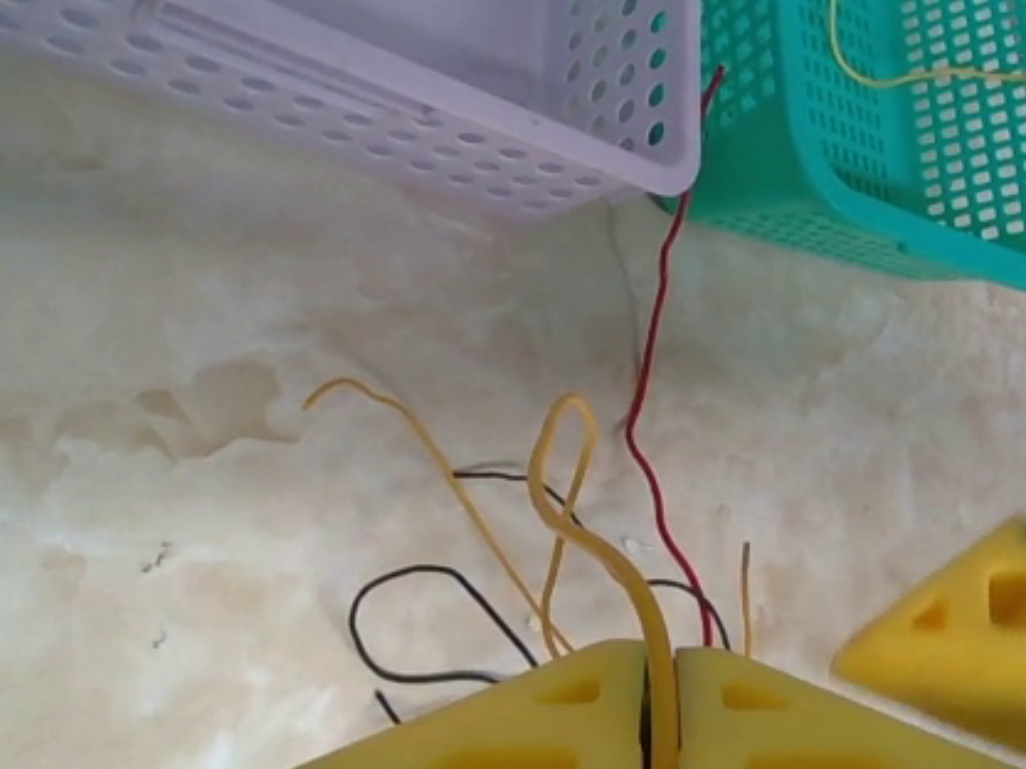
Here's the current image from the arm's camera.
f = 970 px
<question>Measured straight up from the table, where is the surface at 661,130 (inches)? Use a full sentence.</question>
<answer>Measured up from the table, the surface at 661,130 is at 2.7 inches.</answer>
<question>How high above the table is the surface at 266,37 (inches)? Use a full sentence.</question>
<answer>Relative to the table, the height of the surface at 266,37 is 3.2 inches.</answer>
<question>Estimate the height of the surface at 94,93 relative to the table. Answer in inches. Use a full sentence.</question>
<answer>Relative to the table, the height of the surface at 94,93 is 0.0 inches.</answer>
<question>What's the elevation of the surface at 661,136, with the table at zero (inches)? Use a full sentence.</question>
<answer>Measured up from the table, the surface at 661,136 is at 2.7 inches.</answer>
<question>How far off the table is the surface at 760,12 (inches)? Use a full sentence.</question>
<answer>Measured up from the table, the surface at 760,12 is at 3.7 inches.</answer>
